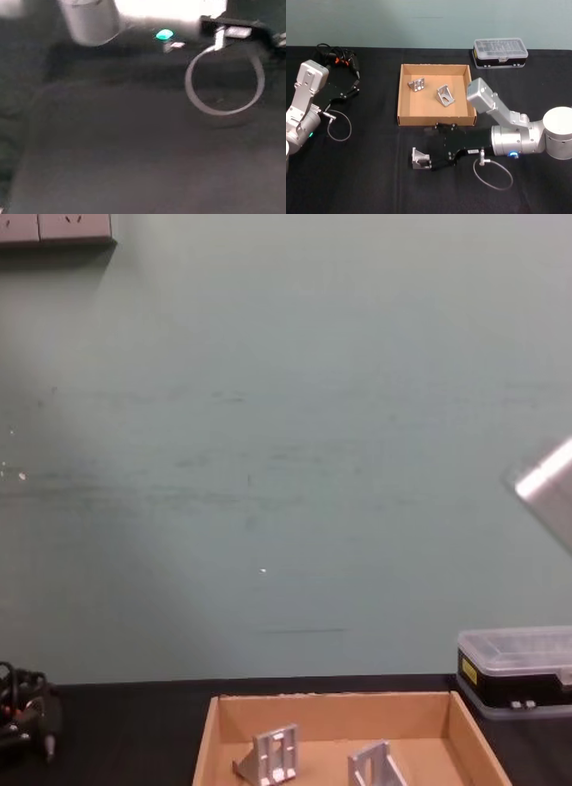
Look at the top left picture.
Prompt: Could you estimate how far the spot at pixel (191, 158) is from the camera (cm)? Roughly is fine. Say it as you would aloud.
Response: Thirty-three centimetres

Prompt: What is the distance between the camera and the spot at pixel (47, 183) (cm)? Roughly is fine. Say it as you would aloud.
Response: Thirty-three centimetres

Prompt: How far is the spot at pixel (163, 93) from me, looking through this camera (cm)? Roughly is fine. Say it as you would aloud.
Response: Forty-three centimetres

Prompt: Looking at this photo, would you say the spot at pixel (13, 42) is nearer to the camera than the spot at pixel (67, 102)? (Y/N)
Response: N

Prompt: Can you estimate how far the spot at pixel (208, 25) is from the spot at pixel (47, 183) (cm)? Roughly is fine. Say it as you would aloud.
Response: Twenty-two centimetres

Prompt: What depth does the camera see the spot at pixel (208, 25) at (cm)? Roughly is fine. Say it as you would aloud.
Response: Thirty-two centimetres

Prompt: Guess how far the spot at pixel (31, 187) is from the lens. I need it in cm. Roughly is fine. Say it as you would aloud.
Response: Thirty-two centimetres

